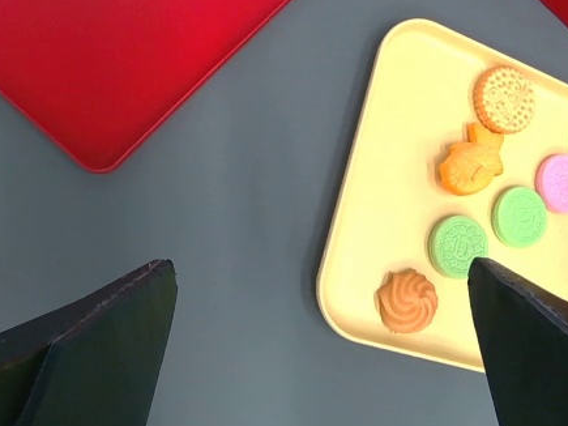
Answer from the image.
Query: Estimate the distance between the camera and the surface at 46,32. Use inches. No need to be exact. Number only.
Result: 12
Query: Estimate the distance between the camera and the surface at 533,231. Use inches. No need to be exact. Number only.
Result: 14
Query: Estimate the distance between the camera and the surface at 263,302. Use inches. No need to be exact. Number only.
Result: 12
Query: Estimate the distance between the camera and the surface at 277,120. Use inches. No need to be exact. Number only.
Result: 13
